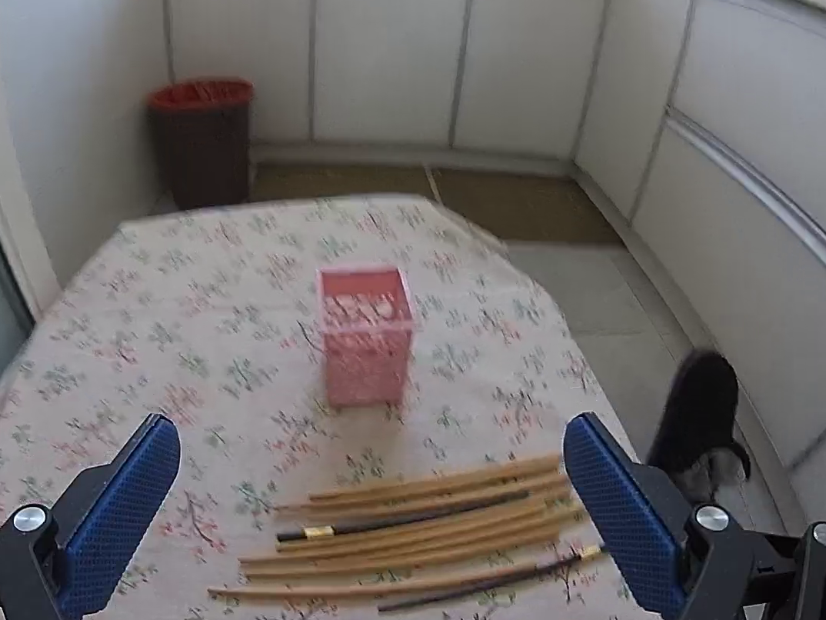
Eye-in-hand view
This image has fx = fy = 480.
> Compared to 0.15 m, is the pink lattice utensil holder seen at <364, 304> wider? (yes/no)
No.
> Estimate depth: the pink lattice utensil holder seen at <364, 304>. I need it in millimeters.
Around 408 mm.
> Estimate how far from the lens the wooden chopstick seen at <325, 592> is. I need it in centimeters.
Around 27.9 cm.
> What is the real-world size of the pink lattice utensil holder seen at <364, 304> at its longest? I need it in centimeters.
Around 11.5 cm.
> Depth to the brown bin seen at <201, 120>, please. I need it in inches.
Around 37.6 in.
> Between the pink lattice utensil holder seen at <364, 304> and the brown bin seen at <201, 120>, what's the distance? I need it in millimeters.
Around 766 mm.
